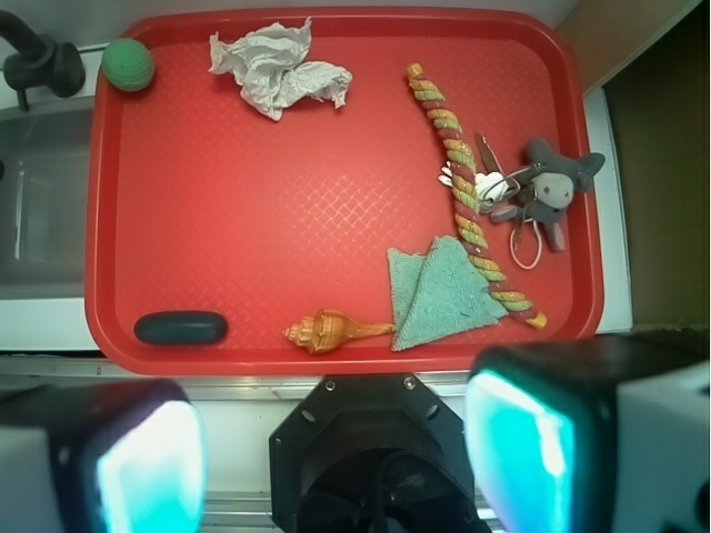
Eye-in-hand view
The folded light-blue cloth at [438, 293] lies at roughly 26.8 cm from the camera.
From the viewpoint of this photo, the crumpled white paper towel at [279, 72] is 27.7 cm away.
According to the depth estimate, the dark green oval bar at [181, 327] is 25.7 cm from the camera.
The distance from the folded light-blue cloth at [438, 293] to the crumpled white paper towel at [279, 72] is 20.7 cm.
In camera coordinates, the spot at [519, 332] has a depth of 27.6 cm.
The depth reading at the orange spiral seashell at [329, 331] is 25.4 cm.
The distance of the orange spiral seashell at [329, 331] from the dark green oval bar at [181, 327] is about 10.5 cm.
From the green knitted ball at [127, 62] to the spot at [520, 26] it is 32.5 cm.
